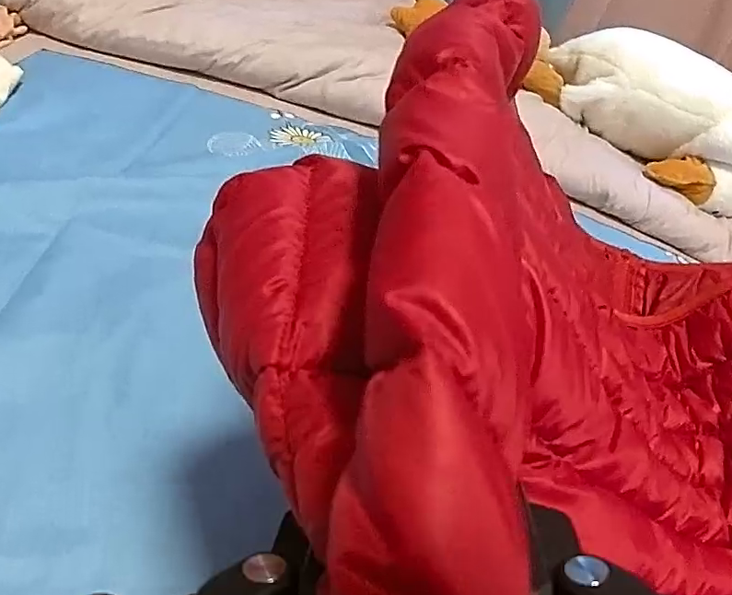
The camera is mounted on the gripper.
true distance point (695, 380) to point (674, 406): 22 mm
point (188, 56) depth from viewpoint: 631 mm
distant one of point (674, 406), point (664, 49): Point (664, 49)
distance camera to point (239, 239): 112 mm
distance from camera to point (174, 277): 390 mm
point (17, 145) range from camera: 441 mm
